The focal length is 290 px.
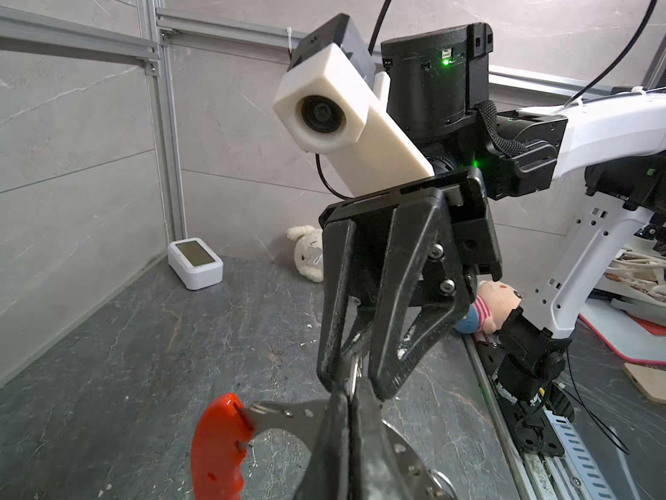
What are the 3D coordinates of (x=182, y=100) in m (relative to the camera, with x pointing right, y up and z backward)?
(-0.334, 0.314, -0.654)

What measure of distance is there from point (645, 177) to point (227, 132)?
73.1 cm

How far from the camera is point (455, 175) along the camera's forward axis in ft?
0.486

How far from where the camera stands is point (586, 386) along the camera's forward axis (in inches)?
20.65

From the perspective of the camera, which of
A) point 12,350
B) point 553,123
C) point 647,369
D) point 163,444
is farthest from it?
point 647,369

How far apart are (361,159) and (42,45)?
0.544 metres

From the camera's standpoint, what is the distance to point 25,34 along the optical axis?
14.97 inches

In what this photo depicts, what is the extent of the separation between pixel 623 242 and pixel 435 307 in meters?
0.368

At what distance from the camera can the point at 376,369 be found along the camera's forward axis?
10.7 centimetres

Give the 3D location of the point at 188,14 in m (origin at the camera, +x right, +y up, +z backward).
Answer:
(-0.282, 0.433, -0.566)

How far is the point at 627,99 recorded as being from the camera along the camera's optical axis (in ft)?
0.893

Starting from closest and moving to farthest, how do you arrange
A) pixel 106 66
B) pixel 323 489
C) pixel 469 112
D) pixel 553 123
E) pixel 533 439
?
1. pixel 323 489
2. pixel 469 112
3. pixel 553 123
4. pixel 533 439
5. pixel 106 66

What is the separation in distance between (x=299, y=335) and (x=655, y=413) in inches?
25.73

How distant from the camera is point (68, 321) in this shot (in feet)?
1.744

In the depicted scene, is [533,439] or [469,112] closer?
[469,112]

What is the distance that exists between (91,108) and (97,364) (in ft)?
1.285

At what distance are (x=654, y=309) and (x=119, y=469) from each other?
1129mm

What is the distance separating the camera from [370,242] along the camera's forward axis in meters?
0.167

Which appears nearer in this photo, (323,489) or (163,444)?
(323,489)

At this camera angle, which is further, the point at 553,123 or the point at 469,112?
the point at 553,123

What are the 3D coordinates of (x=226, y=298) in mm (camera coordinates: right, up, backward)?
(-220, -92, -627)

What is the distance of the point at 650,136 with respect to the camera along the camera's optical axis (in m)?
0.272

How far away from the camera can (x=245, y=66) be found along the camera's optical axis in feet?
2.003
